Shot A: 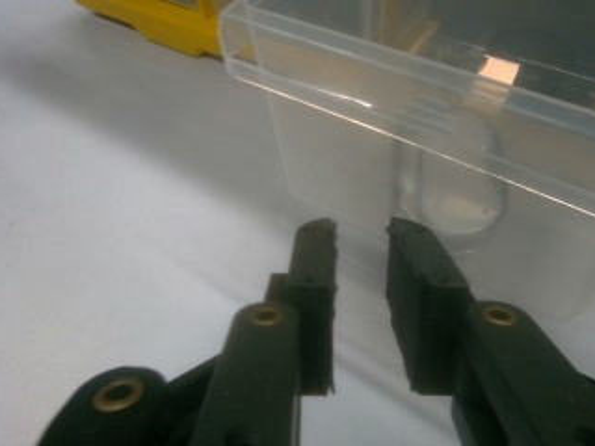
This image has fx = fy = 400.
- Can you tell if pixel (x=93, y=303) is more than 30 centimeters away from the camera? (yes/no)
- No.
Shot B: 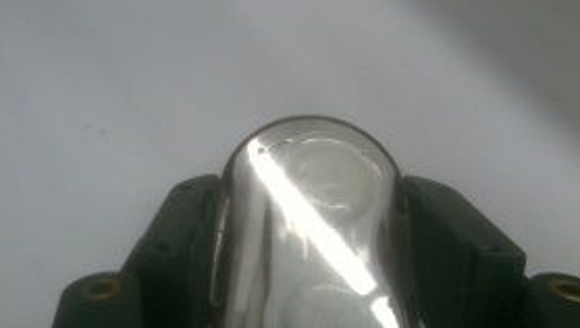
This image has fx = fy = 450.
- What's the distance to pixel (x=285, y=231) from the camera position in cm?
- ~8.1 centimeters.
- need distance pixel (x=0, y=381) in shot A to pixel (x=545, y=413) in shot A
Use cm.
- ~18.5 centimeters.
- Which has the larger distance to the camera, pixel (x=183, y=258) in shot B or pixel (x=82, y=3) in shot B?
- Pixel (x=82, y=3) in shot B.
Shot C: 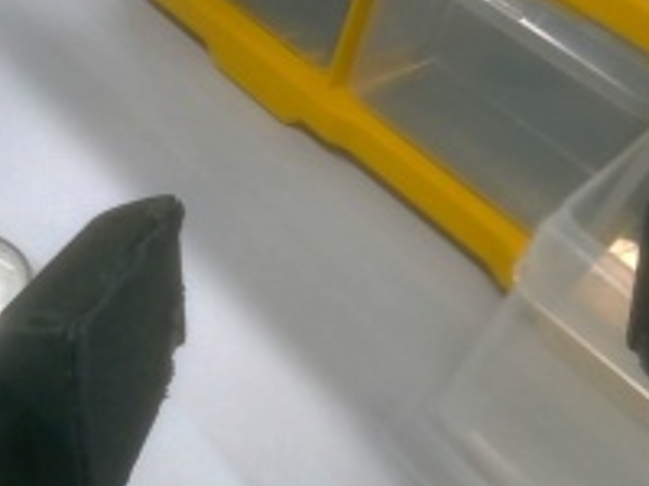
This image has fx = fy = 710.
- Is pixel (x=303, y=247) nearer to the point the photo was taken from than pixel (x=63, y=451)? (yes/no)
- No.
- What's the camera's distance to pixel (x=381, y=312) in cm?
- ~25.1 centimeters.
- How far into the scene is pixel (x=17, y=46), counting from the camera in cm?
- ~29.6 centimeters.
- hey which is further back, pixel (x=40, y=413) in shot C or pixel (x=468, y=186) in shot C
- Pixel (x=468, y=186) in shot C.
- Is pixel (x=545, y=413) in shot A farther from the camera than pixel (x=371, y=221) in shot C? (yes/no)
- No.
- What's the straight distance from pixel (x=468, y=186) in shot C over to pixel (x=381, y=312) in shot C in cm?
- ~6.3 centimeters.
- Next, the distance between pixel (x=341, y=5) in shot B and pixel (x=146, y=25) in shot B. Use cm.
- ~6.2 centimeters.
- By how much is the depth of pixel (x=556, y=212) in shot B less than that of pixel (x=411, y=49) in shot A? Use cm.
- 7.1 centimeters.
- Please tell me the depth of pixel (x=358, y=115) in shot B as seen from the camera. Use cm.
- ~12.8 centimeters.
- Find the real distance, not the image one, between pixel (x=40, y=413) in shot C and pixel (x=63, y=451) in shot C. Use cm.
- ~0.4 centimeters.
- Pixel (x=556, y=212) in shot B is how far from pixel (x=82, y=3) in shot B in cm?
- ~15.1 centimeters.
